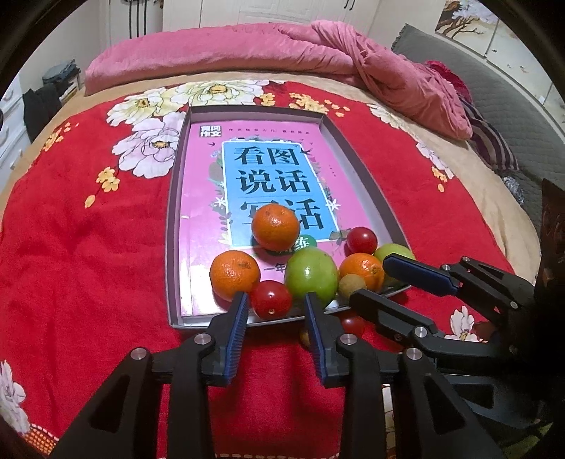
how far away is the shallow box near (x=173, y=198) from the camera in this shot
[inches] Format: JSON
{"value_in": 7.2}
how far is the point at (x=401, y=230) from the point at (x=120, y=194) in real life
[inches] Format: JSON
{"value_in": 12.5}
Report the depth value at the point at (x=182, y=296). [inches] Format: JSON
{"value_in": 6.4}
